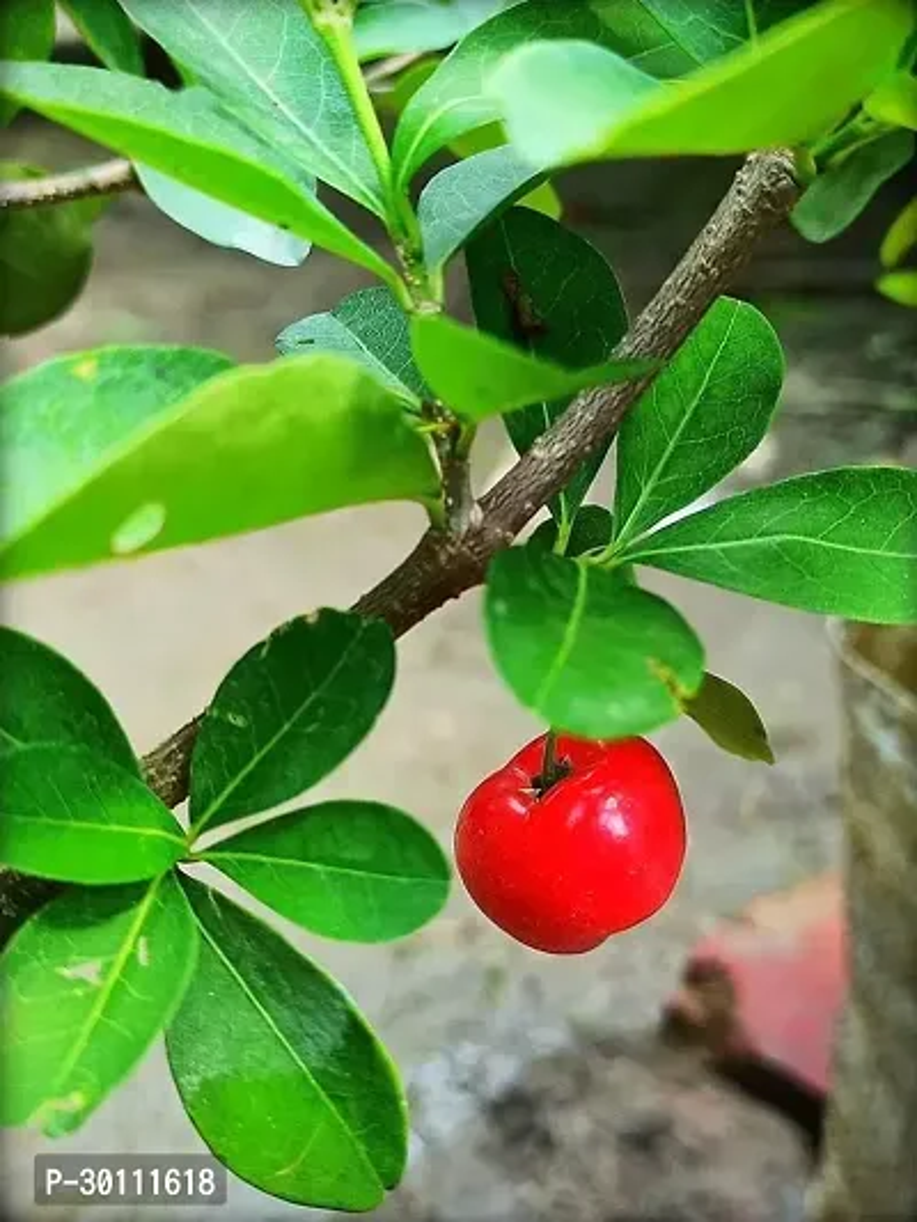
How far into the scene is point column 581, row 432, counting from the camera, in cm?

19.8 cm

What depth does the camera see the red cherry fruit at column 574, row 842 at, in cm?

20.5 cm

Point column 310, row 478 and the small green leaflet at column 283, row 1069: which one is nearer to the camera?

Point column 310, row 478

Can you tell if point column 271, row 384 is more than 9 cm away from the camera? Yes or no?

Yes

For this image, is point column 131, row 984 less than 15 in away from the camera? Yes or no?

Yes

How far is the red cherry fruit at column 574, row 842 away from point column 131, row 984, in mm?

43 mm

